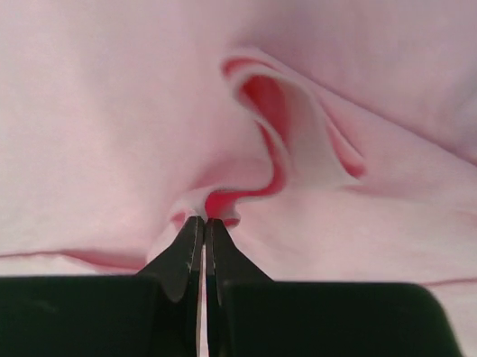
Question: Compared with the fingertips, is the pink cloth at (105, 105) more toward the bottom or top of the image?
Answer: The pink cloth at (105, 105) is closer to the top edge than the fingertips.

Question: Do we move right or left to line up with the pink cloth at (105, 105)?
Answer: From what I can see, left.

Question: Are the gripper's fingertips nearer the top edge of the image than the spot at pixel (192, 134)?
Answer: No.

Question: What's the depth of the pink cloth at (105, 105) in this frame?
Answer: Depth: 7.5 inches.

